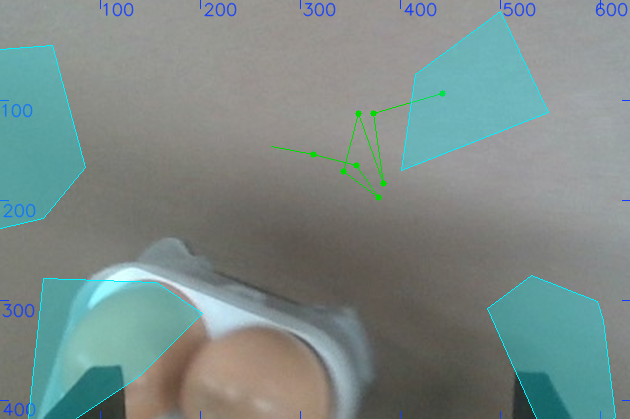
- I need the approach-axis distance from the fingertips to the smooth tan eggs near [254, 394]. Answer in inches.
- 0.9 inches
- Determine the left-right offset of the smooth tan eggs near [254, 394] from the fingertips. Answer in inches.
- 0.9 inches to the left
